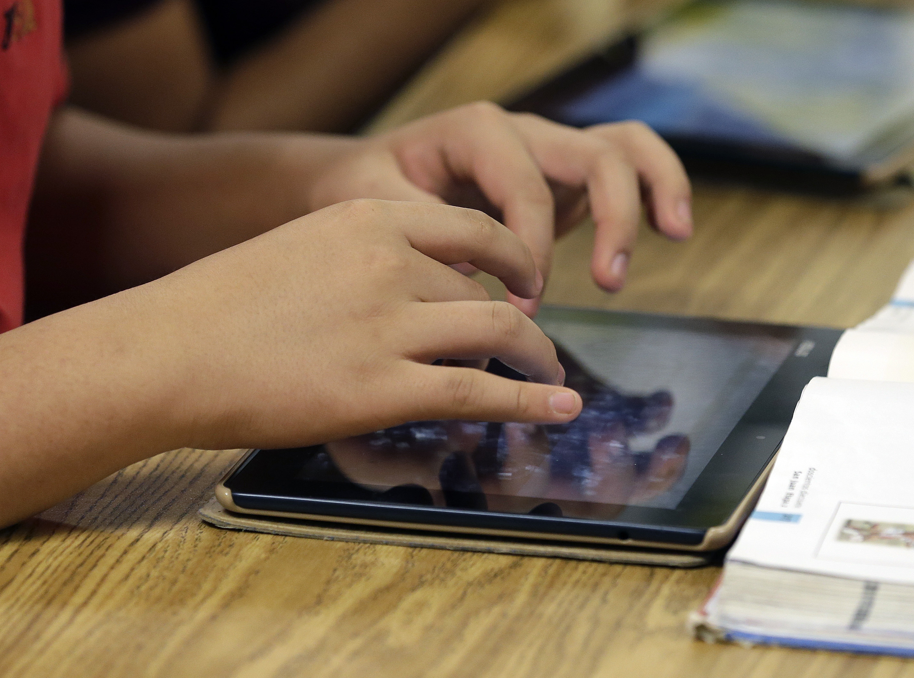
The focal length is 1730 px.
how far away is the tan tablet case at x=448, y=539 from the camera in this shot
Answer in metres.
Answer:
0.648 m or so.
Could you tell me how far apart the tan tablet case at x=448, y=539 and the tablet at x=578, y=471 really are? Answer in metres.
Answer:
roughly 0.058 m
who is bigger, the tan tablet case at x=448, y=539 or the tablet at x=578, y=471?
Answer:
my pick is the tablet
